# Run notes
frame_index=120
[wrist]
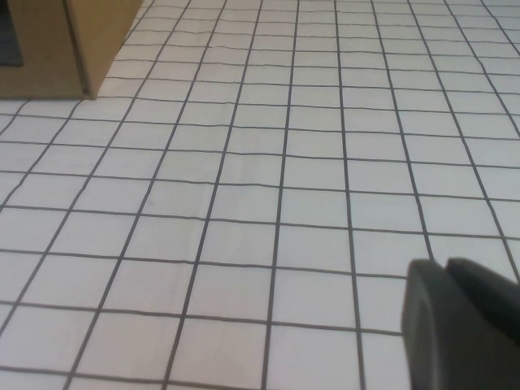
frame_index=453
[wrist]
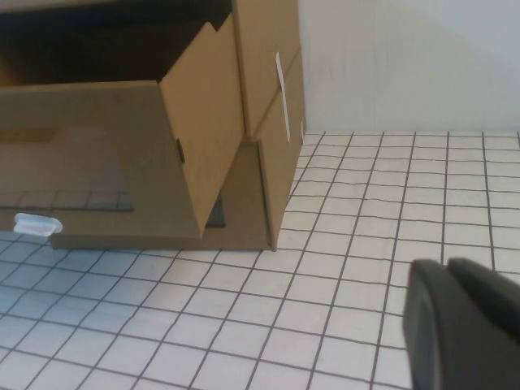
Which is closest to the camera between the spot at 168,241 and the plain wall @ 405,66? spot at 168,241
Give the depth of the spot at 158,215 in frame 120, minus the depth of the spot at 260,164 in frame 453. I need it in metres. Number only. -0.161
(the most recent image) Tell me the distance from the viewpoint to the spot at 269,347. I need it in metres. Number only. 0.434
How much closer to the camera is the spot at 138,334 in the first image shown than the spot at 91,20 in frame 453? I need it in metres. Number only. 0.236
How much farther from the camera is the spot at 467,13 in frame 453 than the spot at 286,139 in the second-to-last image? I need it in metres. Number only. 0.257
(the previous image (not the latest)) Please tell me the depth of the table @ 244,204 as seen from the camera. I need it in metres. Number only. 0.341
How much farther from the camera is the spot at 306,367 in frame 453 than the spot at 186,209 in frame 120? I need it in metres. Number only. 0.072
